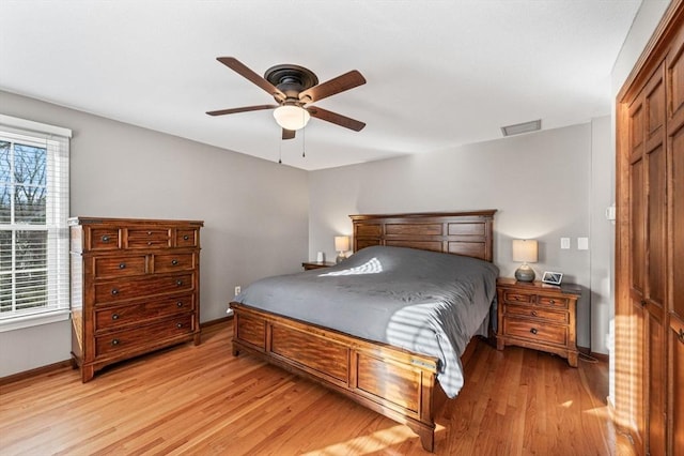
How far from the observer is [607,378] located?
2566 millimetres

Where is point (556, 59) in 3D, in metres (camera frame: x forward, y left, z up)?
(1.97, -1.42, 1.12)

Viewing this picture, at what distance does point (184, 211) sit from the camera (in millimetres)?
3715

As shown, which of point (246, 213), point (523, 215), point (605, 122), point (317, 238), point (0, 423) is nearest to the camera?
point (0, 423)

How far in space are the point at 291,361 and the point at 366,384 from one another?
78 centimetres

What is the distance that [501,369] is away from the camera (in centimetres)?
276

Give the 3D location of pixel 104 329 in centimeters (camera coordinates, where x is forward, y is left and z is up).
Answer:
(263, 211, -90)

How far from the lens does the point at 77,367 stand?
2.79 meters

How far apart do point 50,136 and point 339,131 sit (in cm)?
273

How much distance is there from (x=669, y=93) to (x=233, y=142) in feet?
12.7

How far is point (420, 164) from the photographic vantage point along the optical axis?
4.28m

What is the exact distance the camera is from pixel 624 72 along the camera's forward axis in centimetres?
181

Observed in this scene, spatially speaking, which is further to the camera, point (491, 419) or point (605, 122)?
point (605, 122)

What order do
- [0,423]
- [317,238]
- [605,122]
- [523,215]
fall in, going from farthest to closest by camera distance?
1. [317,238]
2. [523,215]
3. [605,122]
4. [0,423]

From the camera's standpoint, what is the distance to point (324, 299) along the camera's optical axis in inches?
95.3

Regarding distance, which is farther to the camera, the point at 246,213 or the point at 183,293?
the point at 246,213

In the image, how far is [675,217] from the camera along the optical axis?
120 cm

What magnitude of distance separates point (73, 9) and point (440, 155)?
3.76m

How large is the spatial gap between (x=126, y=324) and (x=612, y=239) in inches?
158

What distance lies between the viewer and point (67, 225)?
279 cm

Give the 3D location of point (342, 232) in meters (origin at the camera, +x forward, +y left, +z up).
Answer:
(5.12, -0.01, -0.08)

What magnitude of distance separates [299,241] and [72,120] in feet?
11.1

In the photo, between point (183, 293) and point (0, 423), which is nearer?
point (0, 423)
